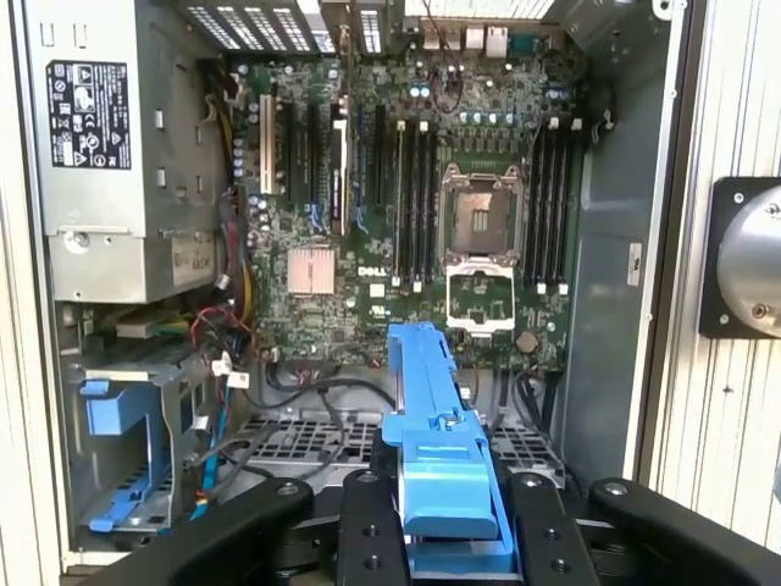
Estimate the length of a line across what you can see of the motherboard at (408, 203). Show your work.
True size ≈ 31.0 cm
Opposite edges: (247, 203), (576, 203)
Apparent size = 576 - 247 = 329 px
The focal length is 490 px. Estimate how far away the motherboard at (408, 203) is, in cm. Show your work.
Distance from the camera = focal length · true size / apparent size = 490 · 31.0 / 329 = 46.2 cm
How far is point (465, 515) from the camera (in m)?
0.10
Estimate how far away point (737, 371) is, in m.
0.51
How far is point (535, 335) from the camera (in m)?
0.48
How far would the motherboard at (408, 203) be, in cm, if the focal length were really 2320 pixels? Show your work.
Distance from the camera = focal length · true size / apparent size = 2320 · 31.0 / 329 = 218.6 cm
